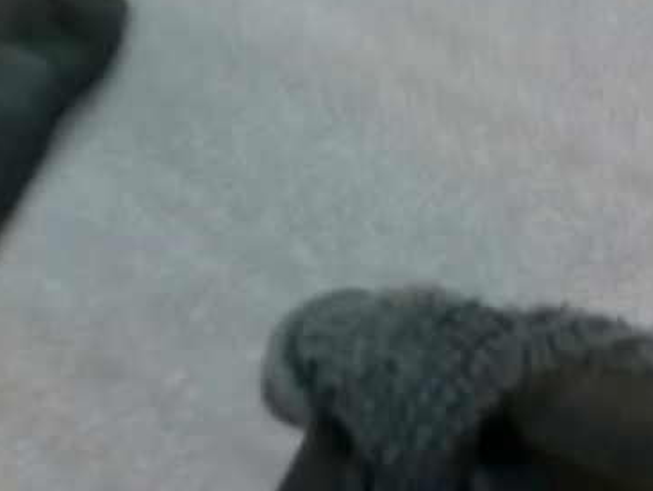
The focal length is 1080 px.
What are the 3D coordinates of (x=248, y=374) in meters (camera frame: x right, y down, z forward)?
(-0.029, 0.047, 0.401)

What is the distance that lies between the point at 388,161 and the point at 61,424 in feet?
0.531

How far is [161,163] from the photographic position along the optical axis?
1.484 feet

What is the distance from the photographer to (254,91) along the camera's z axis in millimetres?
465

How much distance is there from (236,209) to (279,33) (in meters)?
0.091

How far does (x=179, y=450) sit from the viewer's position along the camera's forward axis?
0.390m

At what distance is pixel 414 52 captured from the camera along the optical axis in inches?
18.30

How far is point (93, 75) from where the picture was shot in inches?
18.24

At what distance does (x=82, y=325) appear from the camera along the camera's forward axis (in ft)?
1.376

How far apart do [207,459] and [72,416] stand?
5.5 centimetres

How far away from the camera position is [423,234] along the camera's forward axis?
421mm

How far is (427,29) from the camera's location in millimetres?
470

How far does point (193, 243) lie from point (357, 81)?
100 millimetres

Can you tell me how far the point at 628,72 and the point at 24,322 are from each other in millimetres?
262

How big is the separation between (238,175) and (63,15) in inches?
3.87

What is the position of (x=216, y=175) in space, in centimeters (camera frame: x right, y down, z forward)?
(-4.5, -2.9, 44.6)

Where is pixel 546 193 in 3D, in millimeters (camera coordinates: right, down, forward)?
(86, -20, 424)

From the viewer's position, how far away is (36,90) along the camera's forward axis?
44.3 centimetres
